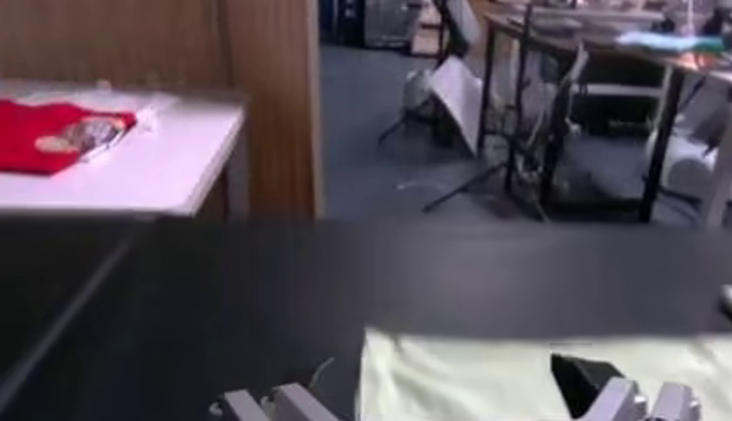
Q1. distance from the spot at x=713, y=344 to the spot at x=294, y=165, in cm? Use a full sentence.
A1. From the spot at x=713, y=344 to the spot at x=294, y=165 it is 81.7 cm.

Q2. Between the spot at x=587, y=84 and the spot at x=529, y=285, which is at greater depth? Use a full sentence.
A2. Given the spot at x=587, y=84 and the spot at x=529, y=285, the farther one from the lens is the spot at x=587, y=84.

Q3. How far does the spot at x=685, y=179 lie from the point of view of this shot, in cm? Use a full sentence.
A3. Along the camera's viewing axis, the spot at x=685, y=179 is 267.8 cm out.

